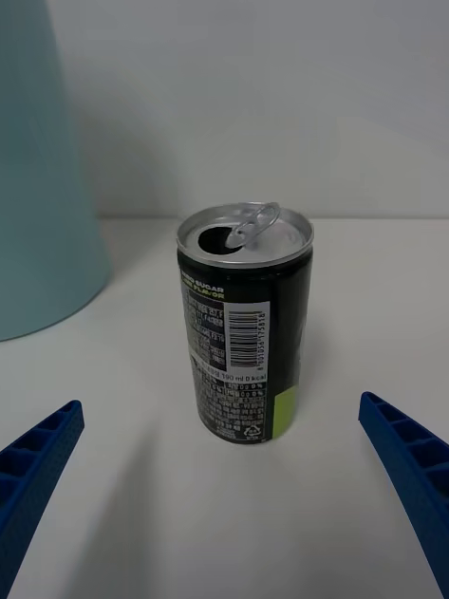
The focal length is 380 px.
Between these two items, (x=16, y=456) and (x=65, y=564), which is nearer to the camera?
(x=16, y=456)

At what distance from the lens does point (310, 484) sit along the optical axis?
0.533 feet

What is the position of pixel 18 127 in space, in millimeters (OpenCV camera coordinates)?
(-114, -95, 202)

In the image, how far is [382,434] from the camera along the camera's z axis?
0.122 metres

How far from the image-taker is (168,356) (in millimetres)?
233

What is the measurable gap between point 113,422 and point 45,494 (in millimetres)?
89

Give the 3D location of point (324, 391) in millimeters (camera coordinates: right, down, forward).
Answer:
(55, 51, 205)

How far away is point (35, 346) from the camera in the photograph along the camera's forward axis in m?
0.245

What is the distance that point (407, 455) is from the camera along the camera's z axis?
0.346 ft

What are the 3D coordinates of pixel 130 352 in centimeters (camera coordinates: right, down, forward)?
(-6.0, 3.4, 23.7)

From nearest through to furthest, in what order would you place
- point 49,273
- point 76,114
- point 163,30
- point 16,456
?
point 16,456 < point 49,273 < point 163,30 < point 76,114

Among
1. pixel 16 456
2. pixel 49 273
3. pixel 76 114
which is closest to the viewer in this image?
pixel 16 456

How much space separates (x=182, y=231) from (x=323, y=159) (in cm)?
26.0

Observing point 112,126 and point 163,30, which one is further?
point 112,126

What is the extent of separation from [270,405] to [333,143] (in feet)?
0.914

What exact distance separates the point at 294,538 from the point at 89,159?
1.226 ft

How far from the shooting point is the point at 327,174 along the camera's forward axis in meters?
0.365

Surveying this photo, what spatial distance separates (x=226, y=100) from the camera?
13.28 inches

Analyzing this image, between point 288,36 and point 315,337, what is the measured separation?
25.0 centimetres

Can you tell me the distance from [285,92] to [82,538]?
35.1 centimetres

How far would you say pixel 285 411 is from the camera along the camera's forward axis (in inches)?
6.84

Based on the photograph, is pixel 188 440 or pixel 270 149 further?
pixel 270 149

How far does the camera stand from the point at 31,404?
20.5 cm
